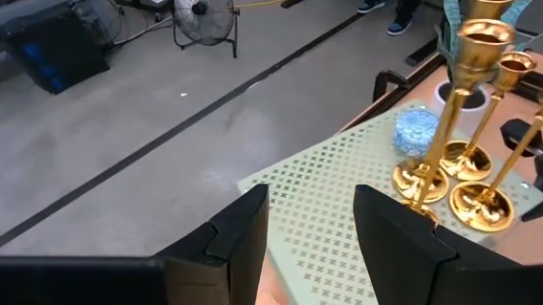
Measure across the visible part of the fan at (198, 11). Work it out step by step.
Actual size ≈ 50.1 cm
Opposite edges: (171, 10), (238, 14)
Size in the image = √((238 - 171)² + (14 - 10)²) = 67 px
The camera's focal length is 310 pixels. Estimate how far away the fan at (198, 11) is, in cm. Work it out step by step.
Distance = focal length × actual size / size in the image = 310 × 50.1 / 67 = 231.8 cm
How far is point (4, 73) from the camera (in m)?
2.60
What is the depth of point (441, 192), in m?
0.39
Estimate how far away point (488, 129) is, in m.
0.62
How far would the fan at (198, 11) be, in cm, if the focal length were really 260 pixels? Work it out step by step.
Distance = focal length × actual size / size in the image = 260 × 50.1 / 67 = 194.4 cm
